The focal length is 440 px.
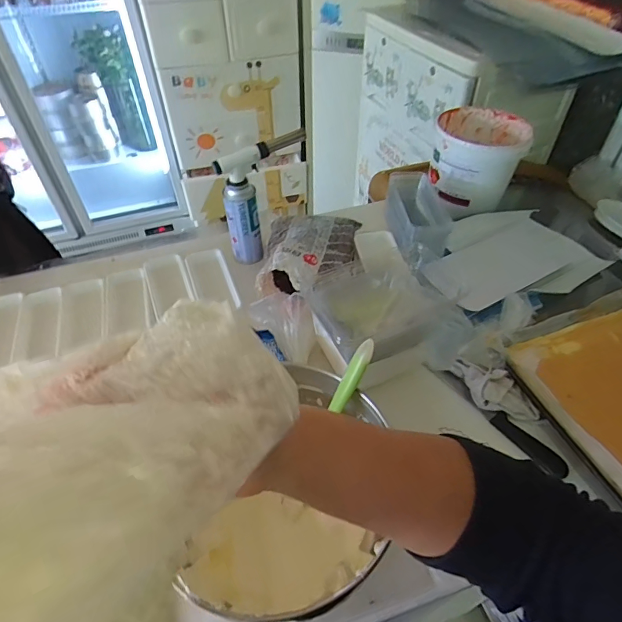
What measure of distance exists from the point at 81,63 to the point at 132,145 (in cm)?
42.9

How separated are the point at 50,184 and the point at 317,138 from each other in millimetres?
1262

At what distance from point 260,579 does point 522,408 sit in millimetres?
460

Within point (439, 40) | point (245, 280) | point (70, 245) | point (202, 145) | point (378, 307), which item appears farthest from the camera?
point (70, 245)

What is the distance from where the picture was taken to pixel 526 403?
2.232 ft

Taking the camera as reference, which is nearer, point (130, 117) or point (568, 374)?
point (568, 374)

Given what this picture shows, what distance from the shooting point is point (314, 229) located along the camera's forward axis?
89.6cm

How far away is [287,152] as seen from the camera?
2.186 meters

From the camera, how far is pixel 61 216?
2172 mm

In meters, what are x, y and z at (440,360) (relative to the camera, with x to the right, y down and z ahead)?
(0.212, 0.081, 0.712)

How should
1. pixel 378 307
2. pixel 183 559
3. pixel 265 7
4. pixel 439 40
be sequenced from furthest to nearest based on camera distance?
pixel 265 7 → pixel 439 40 → pixel 378 307 → pixel 183 559

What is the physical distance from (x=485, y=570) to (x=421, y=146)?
1.247 meters

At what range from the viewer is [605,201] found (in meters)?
1.107

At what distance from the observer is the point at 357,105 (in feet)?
5.394

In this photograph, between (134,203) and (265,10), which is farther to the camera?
(134,203)

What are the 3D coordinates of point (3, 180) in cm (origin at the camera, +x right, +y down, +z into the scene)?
(-75.2, -31.9, 106.1)

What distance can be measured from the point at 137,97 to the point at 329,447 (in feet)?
7.478

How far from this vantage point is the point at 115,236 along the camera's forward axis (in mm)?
2420

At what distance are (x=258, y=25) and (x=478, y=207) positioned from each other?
1290mm

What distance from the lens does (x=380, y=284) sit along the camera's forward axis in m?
0.721

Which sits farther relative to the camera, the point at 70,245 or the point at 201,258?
the point at 70,245

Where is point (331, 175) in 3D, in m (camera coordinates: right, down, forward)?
(0.095, -0.617, 1.993)

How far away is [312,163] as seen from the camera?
81.45 inches
